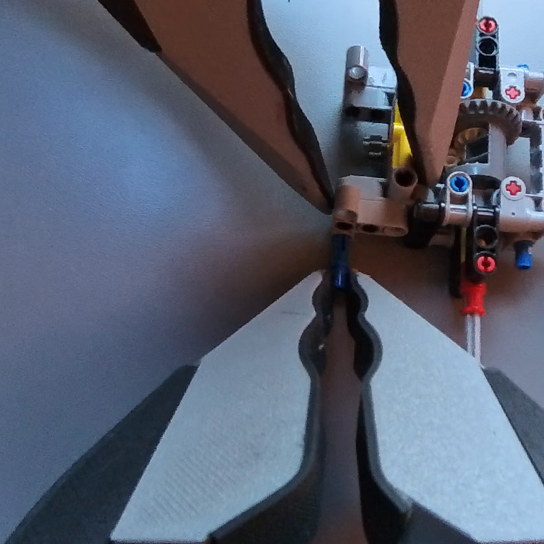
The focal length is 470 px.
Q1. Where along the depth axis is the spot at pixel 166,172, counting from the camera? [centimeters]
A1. The depth is 16.9 cm.

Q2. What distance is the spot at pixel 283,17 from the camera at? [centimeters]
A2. Looks like 18.9 cm.

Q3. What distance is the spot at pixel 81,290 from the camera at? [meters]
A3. 0.156 m from the camera.

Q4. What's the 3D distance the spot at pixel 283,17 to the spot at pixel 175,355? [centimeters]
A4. Close to 13.0 cm.

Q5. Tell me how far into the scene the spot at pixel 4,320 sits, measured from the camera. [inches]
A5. It's roughly 6.0 in from the lens.

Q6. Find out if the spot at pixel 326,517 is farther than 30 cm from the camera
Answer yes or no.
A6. No

